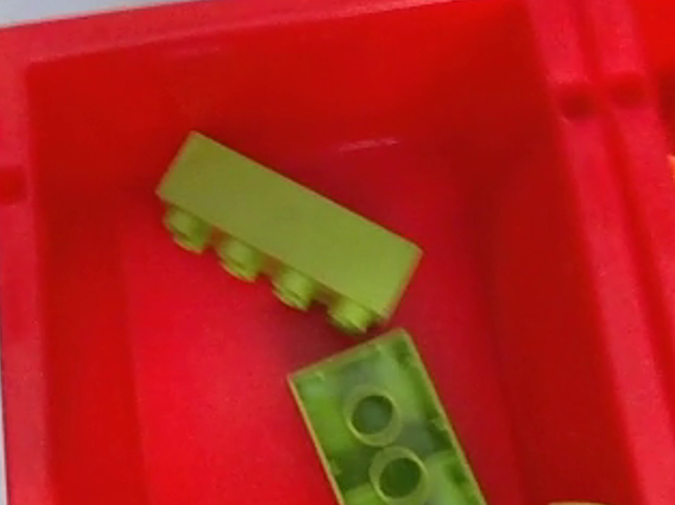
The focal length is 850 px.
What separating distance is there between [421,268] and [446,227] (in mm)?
13

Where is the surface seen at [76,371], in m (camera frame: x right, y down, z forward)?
(-0.057, 0.026, 0.180)

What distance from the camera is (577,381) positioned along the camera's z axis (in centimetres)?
17.5

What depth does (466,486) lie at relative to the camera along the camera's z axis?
0.672 feet

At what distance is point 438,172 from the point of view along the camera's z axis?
0.236 meters

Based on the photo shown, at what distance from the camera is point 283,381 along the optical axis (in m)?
0.226

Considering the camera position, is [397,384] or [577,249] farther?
[397,384]

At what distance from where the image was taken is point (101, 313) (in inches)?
8.51

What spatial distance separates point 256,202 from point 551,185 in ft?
0.228

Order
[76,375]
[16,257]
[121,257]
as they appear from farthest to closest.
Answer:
[121,257]
[76,375]
[16,257]

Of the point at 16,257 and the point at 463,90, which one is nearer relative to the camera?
the point at 16,257

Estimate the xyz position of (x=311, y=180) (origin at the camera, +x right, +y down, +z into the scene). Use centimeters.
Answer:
(-0.7, -2.0, 23.5)

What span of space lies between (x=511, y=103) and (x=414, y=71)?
0.024 m

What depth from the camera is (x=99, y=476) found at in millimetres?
188

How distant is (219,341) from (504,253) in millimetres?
78

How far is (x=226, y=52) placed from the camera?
179 mm

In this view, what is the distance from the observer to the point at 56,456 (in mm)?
153

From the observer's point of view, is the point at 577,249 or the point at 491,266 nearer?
the point at 577,249

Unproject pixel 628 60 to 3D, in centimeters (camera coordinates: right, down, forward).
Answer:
(5.6, -3.7, 17.0)

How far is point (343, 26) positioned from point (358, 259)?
5.6 centimetres

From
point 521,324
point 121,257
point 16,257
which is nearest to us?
point 16,257

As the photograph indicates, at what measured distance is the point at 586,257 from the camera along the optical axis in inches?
6.44

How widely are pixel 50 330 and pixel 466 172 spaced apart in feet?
0.398
